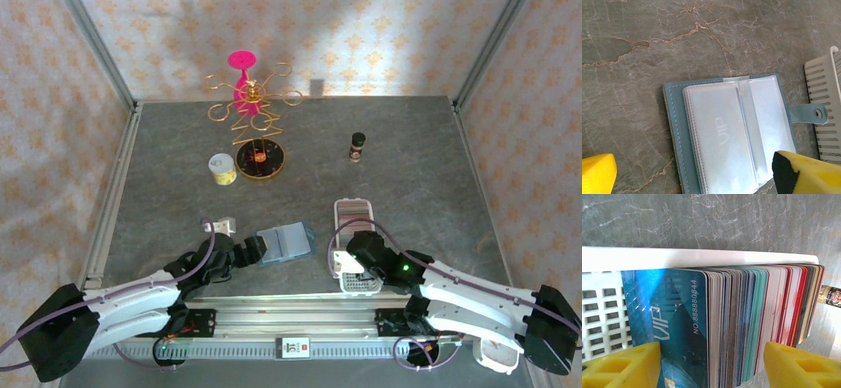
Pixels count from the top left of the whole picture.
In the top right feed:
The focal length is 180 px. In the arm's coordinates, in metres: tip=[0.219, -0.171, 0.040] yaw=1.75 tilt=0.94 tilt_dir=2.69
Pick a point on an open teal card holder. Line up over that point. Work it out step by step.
Open teal card holder: pixel (731, 139)
Going straight down, the gripper lands at: (665, 157)
Offset right in the picture ~ 0.052 m
Offset up in the picture ~ 0.011 m
Picture right, in the arm's axes = (cos(yaw), sin(yaw)) = (cos(1.75), sin(1.75)) = (-0.178, 0.984)
Picture up, in the arm's axes = (-sin(yaw), cos(yaw)) = (-0.984, -0.178)
Move = offset right * picture right + offset up * picture up = 0.052 * (-0.178, 0.984) + 0.011 * (-0.984, -0.178) = (-0.020, 0.049) m
New position = tip + move = (0.219, -0.171) + (-0.020, 0.049) = (0.199, -0.122) m
Distance to move = sqrt((-0.020)**2 + 0.049**2) = 0.053 m
Lined up to begin with (within 0.02 m)? 0.053 >= 0.02, so no
